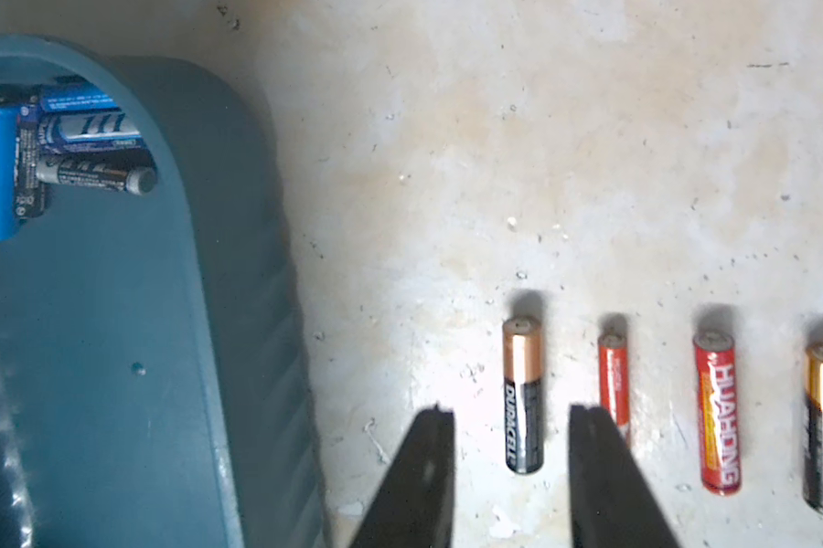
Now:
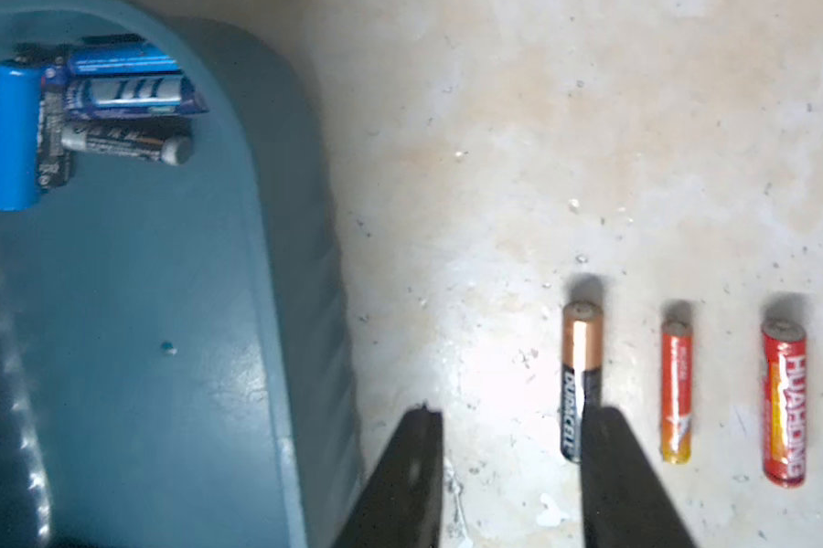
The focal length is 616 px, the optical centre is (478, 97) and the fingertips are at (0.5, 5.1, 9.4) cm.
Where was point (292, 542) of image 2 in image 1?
out of view
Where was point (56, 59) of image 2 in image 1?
[30, 99]
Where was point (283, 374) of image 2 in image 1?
[219, 398]
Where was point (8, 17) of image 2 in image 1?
out of view
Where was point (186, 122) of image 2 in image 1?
[147, 154]
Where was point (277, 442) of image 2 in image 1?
[212, 456]
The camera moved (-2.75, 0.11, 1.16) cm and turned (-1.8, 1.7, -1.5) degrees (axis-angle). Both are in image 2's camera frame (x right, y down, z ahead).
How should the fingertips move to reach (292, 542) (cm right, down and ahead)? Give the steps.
Match in image 1: out of view, so can't triangulate
Estimated depth: about 15.8 cm
Right of the camera: about -4.8 cm
Down from the camera: about 10.7 cm
Offset = (right, down, depth) - fingertips = (-4.8, 10.7, 15.8) - (0.5, 5.1, 9.4) = (-5.3, 5.6, 6.4) cm
Would the fingertips close on that exact spot? no
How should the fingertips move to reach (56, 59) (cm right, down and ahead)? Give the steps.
Match in image 1: (30, 99)
Lens distortion: small
Without the rotation = (30, 99) rotated by (1.8, -1.7, 1.5) degrees = (1, 67)
Parallax in x = 1 - 56 = -55 px
Pixels from centre = 1 - 478 = -477 px
Depth = (focal length * move right - pixels from centre * move ahead) / parallax = (616 * (-2.75) - (-477) * 1.16) / (-55) = (-1694 - (-553.32)) / (-55) = -1140.68 / (-55) = 20.7 cm
Right of the camera = (x - centre x) * depth / focal length = (56 - 478) * 20.7 / 616 = -14.2 cm
Down from the camera = (y - centre y) * depth / focal length = (59 - 97) * 20.7 / 616 = -1.3 cm
Offset = (right, down, depth) - fingertips = (-14.2, -1.3, 20.7) - (0.5, 5.1, 9.4) = (-14.7, -6.4, 11.3) cm
Would the fingertips close on that exact spot? no
